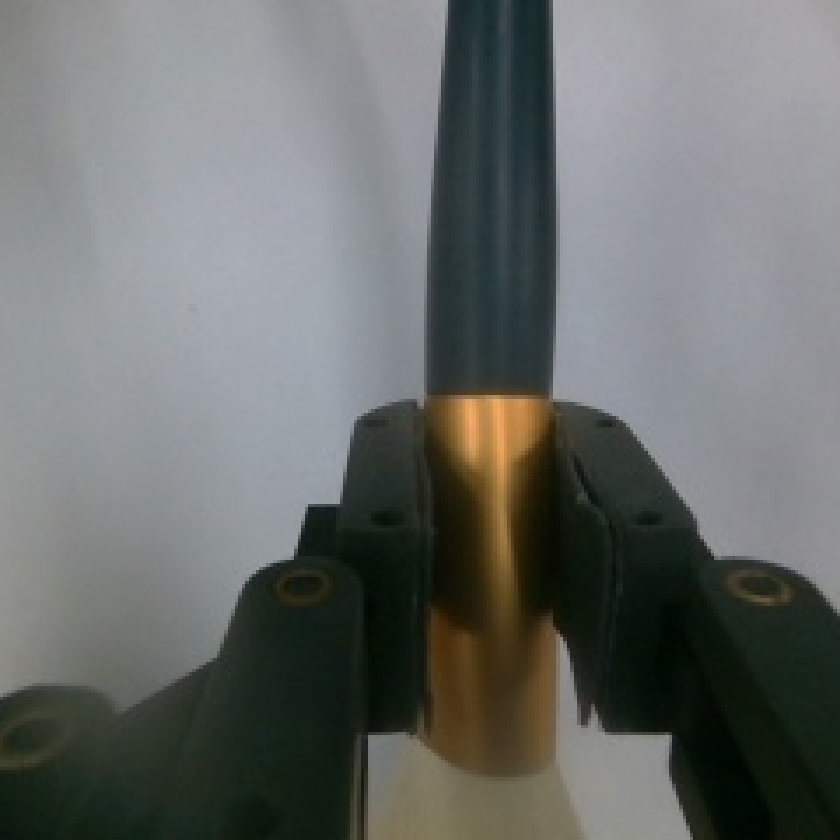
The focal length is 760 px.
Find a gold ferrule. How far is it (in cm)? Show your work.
Location: (491, 453)
Opposite edges: (490, 397), (490, 771)
Apparent span = 771 - 397 = 374 px
Real span ≈ 4.2 cm
Distance from the camera = focal length · real span / apparent span = 760 · 4.2 / 374 = 8.5 cm
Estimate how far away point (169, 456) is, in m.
0.178
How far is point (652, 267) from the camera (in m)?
0.182
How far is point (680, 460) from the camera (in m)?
0.167
